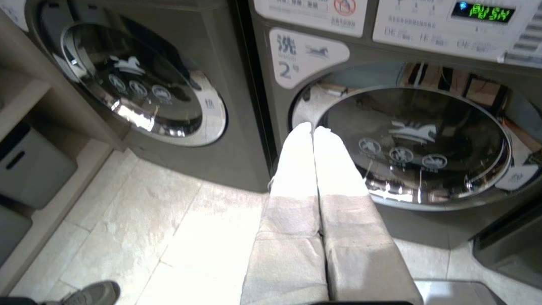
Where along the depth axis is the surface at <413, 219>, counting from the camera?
Roughly 39.8in from the viewpoint.

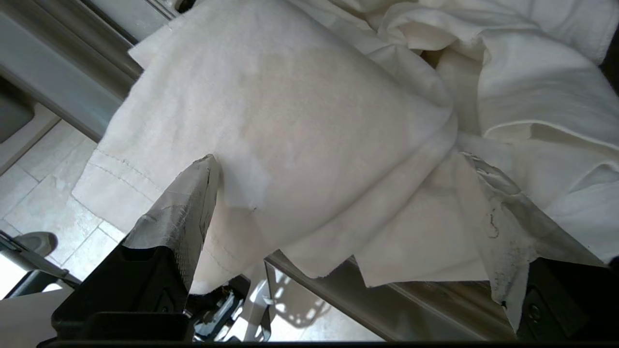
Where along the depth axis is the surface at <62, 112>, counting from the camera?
Roughly 6.8in from the viewpoint.

